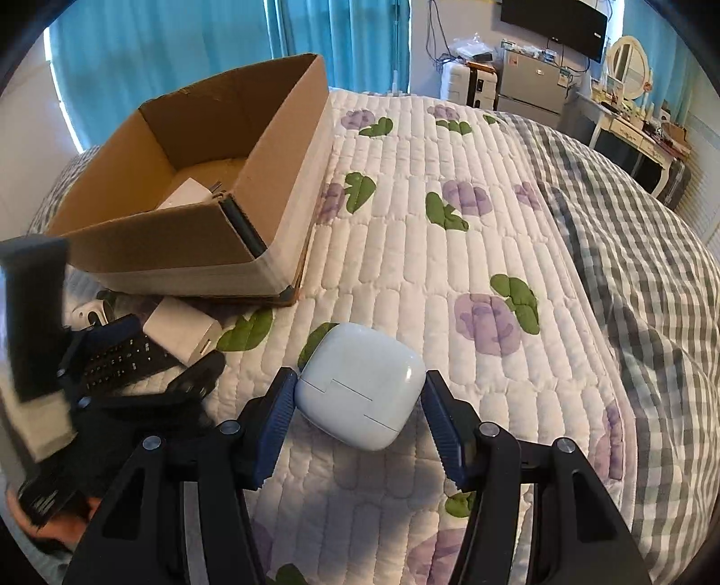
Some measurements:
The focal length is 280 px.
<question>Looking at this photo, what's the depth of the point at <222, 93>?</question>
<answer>The depth is 187 mm.</answer>
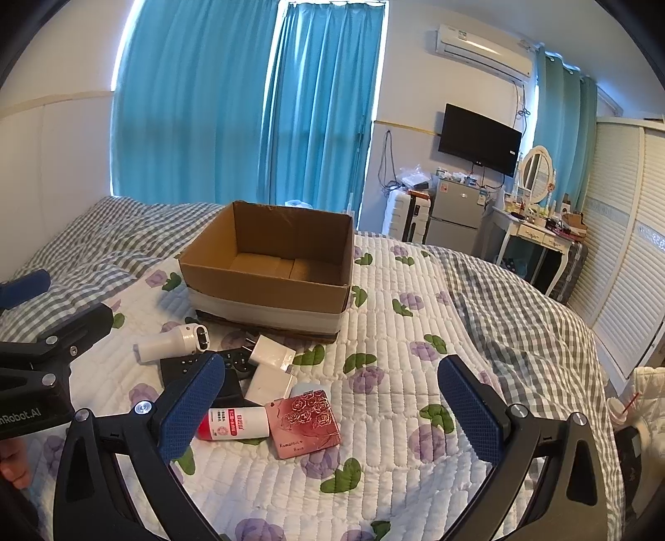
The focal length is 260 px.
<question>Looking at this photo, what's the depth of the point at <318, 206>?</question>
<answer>The depth is 2266 mm.</answer>
